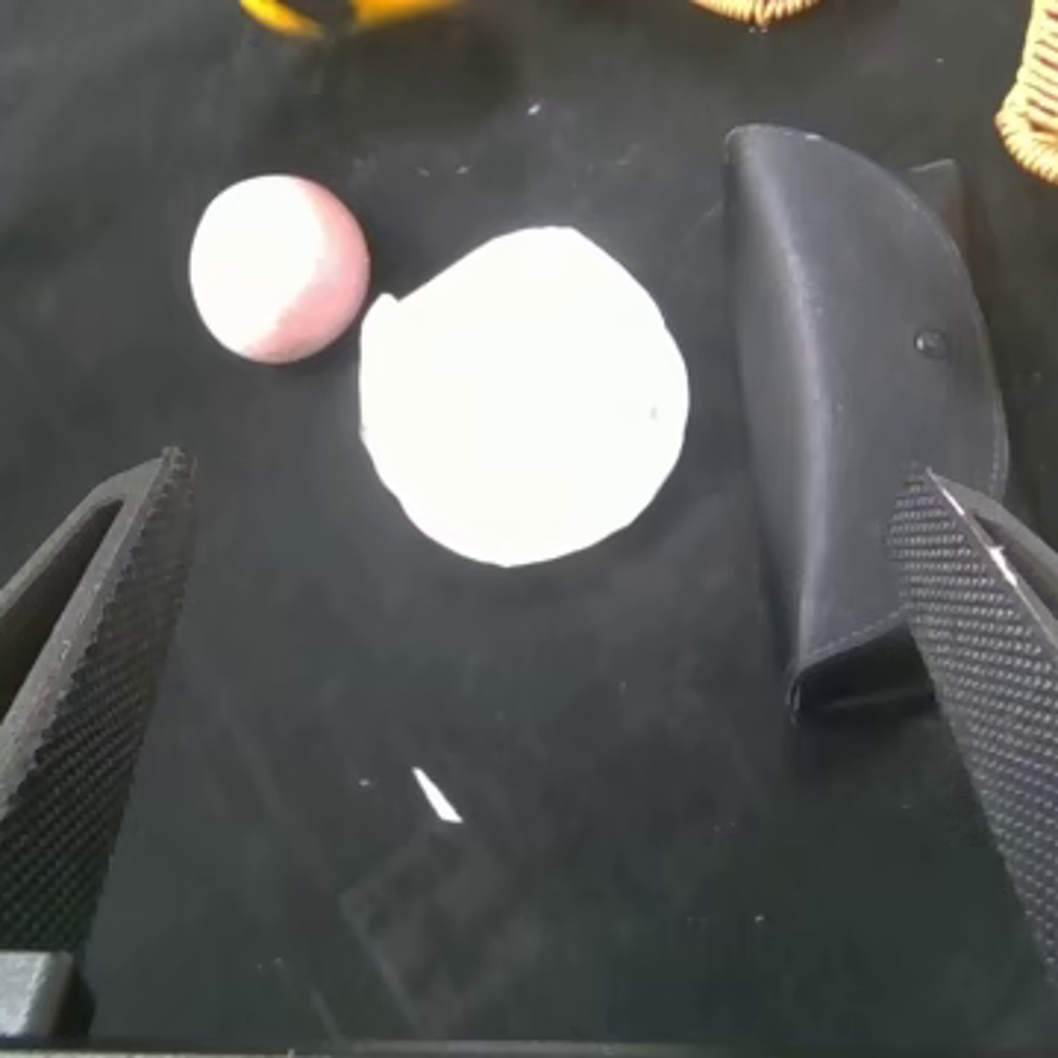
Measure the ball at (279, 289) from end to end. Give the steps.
Physical size ≈ 6.7 cm
Edge pixels: (279, 177), (279, 362)
Size in the image = 362 - 177 = 185 px
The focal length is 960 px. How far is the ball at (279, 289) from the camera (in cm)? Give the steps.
Depth = focal length × physical size / size in the image = 960 × 6.7 / 185 = 34.8 cm
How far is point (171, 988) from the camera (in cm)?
29.5
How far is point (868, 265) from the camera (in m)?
0.27
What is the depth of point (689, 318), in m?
0.32
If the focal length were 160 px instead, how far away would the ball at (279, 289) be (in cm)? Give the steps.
Depth = focal length × physical size / size in the image = 160 × 6.7 / 185 = 5.8 cm
